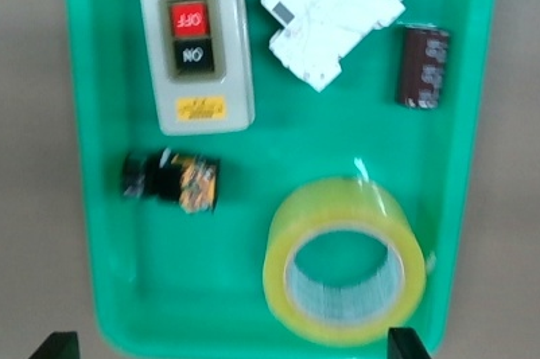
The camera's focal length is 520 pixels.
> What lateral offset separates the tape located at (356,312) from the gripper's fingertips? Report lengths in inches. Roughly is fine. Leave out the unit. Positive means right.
+3
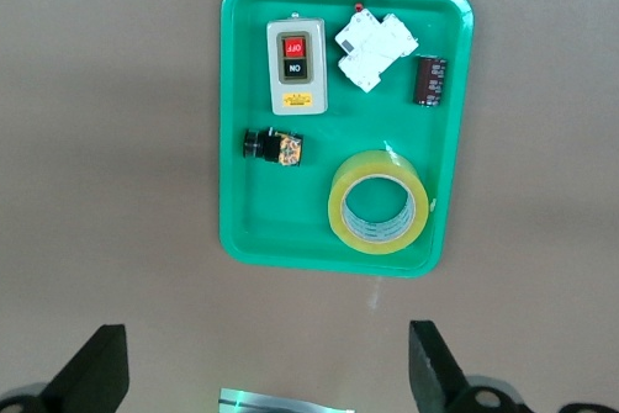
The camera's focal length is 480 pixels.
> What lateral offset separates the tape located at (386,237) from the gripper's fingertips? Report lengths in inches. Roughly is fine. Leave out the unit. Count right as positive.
+4
